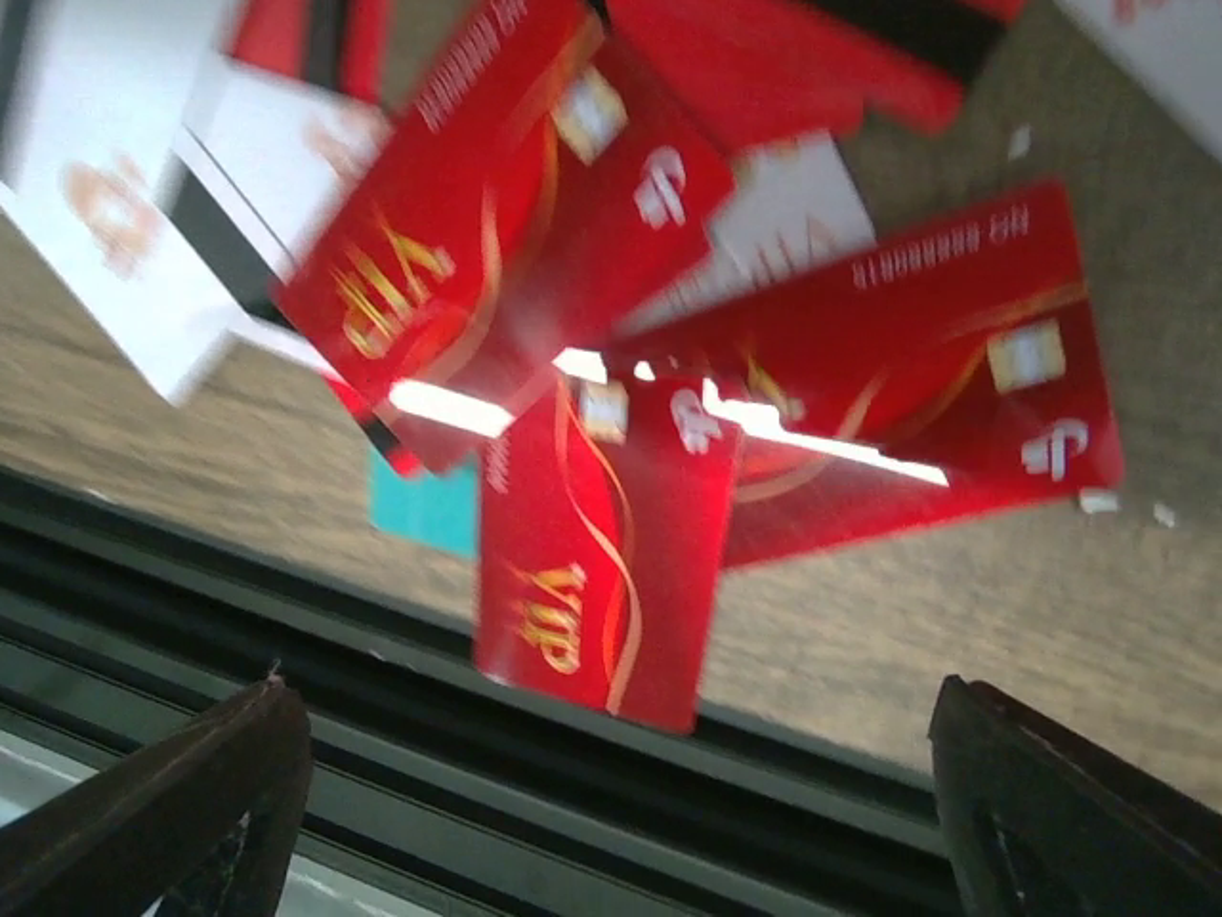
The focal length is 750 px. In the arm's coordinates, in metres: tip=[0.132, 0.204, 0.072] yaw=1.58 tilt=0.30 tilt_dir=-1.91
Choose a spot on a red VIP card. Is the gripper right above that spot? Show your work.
Red VIP card: at (604, 488)
Spot straight below the gripper: (702, 533)
Error right in the picture ≈ -0.021 m
Error up in the picture ≈ 0.008 m
Picture right, in the arm's axes = (cos(yaw), sin(yaw)) = (cos(1.58), sin(1.58)) = (-0.009, 1.000)
Picture up, in the arm's axes = (-sin(yaw), cos(yaw)) = (-1.000, -0.009)
Move = error right * picture right + error up * picture up = -0.021 * (-0.009, 1.000) + 0.008 * (-1.000, -0.009) = (-0.008, -0.021) m
Target = tip + move = (0.132, 0.204) + (-0.008, -0.021) = (0.124, 0.183) m
Length of the move = sqrt((-0.008)^2 + (-0.021)^2) = 0.022 m
Lined up (within 0.02 m)? 0.022 >= 0.02, so no
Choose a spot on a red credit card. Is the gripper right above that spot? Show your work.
Red credit card: at (766, 71)
Spot straight below the gripper: (702, 533)
Error right in the picture ≈ 0.007 m
Error up in the picture ≈ 0.084 m
Picture right, in the arm's axes = (cos(yaw), sin(yaw)) = (cos(1.58), sin(1.58)) = (-0.009, 1.000)
Picture up, in the arm's axes = (-sin(yaw), cos(yaw)) = (-1.000, -0.009)
Move = error right * picture right + error up * picture up = 0.007 * (-0.009, 1.000) + 0.084 * (-1.000, -0.009) = (-0.084, 0.006) m
Target = tip + move = (0.132, 0.204) + (-0.084, 0.006) = (0.048, 0.210) m
Length of the move = sqrt((-0.084)^2 + 0.006^2) = 0.084 m
Lined up (within 0.02 m)? 0.084 >= 0.02, so no
